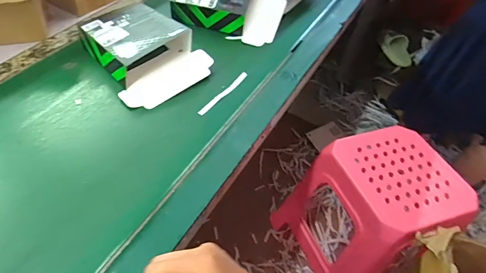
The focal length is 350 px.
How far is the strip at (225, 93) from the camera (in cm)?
65.3
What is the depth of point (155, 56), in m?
0.663
